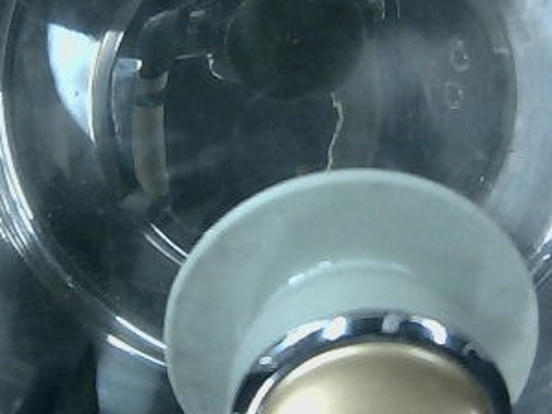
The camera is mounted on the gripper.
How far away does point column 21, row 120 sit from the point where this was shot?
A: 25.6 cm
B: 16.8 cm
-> A: 25.6 cm
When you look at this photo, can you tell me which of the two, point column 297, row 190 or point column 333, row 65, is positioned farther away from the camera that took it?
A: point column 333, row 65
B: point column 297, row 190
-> A: point column 333, row 65
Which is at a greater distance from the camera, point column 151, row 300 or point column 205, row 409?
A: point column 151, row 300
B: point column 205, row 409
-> A: point column 151, row 300
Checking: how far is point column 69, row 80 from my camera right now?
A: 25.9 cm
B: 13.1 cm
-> A: 25.9 cm
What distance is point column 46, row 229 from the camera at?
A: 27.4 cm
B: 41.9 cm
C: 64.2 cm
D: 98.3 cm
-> A: 27.4 cm
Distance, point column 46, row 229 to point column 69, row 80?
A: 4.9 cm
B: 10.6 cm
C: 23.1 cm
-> A: 4.9 cm
